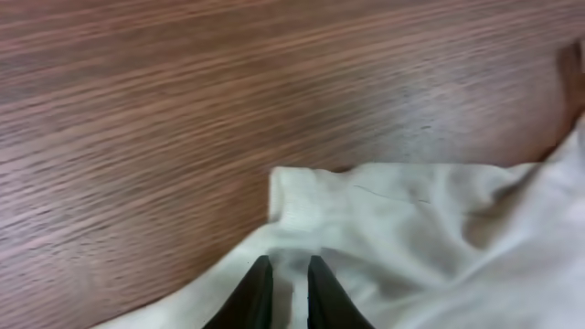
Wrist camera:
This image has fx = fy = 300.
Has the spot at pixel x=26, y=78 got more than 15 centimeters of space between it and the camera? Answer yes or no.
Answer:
No
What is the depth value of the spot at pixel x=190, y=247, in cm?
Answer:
Approx. 10.7 centimeters
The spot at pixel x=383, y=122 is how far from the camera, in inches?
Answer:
Approx. 5.1 inches
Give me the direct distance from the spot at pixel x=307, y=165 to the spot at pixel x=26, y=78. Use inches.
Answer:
Approx. 4.0 inches
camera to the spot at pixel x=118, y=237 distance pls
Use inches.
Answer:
Approx. 4.0 inches
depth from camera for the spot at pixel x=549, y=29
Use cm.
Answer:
Approx. 16.0 centimeters
